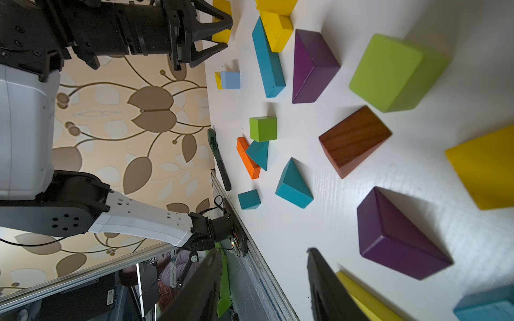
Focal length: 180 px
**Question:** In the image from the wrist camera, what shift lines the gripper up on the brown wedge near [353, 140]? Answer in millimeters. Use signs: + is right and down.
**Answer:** (66, -40)

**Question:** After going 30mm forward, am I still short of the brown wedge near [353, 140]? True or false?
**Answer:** True.

